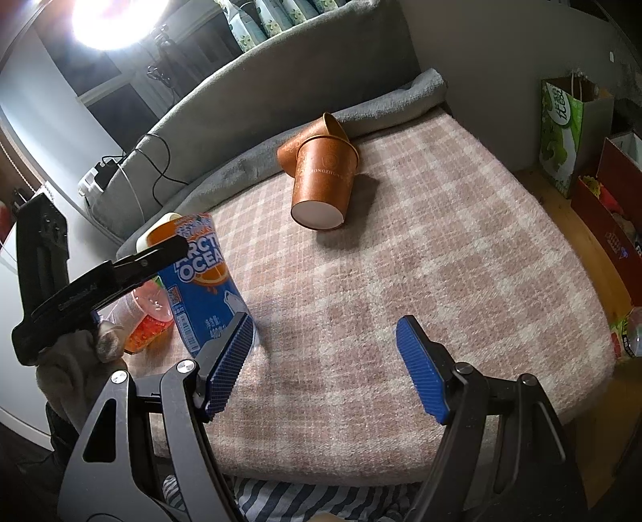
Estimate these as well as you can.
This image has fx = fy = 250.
When the surface at (294, 243) and the surface at (389, 402) are compared by camera distance, the farther is the surface at (294, 243).
From the lens, the surface at (240, 133) is about 0.377 m away.
The photo places the surface at (243, 58) at a depth of 0.278 m.
From the viewpoint of this photo, the surface at (162, 187) is 0.440 m away.
Measured from the camera, the surface at (392, 443) is 0.120 m away.
The estimated depth of the surface at (341, 374) from the camera is 0.166 m.
